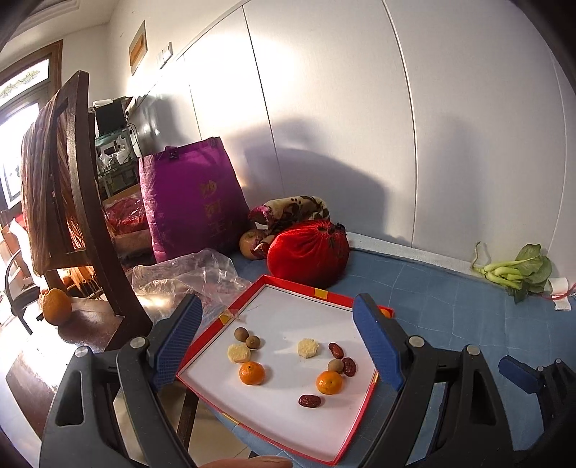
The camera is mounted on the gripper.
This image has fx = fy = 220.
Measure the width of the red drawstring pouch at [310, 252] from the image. 16.1 cm
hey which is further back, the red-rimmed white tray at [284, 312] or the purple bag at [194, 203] the purple bag
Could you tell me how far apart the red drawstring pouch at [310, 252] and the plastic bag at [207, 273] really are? 20.5 cm
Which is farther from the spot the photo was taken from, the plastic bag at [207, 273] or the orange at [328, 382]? the plastic bag
